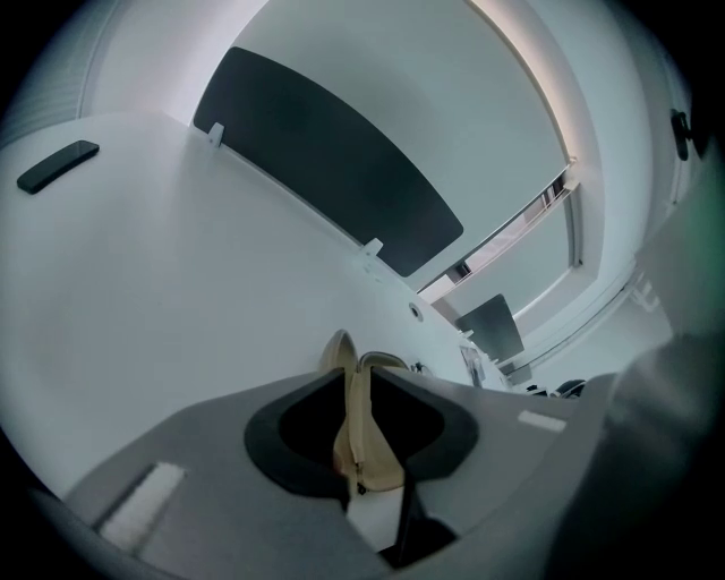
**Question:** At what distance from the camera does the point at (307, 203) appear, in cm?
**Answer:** 40.6 cm

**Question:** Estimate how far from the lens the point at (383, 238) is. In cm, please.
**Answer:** 46.1 cm

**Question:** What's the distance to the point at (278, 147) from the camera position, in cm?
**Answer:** 31.5 cm

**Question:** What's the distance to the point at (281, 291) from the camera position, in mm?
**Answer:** 222 mm

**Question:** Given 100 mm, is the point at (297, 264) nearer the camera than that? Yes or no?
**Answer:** No

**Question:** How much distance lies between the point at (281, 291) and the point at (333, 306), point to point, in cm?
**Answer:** 8.7 cm

